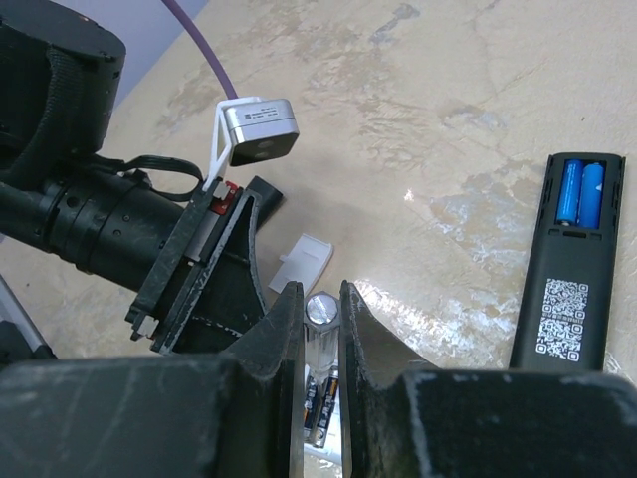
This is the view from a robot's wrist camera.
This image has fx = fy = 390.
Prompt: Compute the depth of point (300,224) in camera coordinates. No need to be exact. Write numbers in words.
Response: three hundred eleven millimetres

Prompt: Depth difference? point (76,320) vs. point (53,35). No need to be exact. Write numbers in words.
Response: two hundred ten millimetres

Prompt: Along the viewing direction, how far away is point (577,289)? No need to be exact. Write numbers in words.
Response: one hundred ninety-eight millimetres

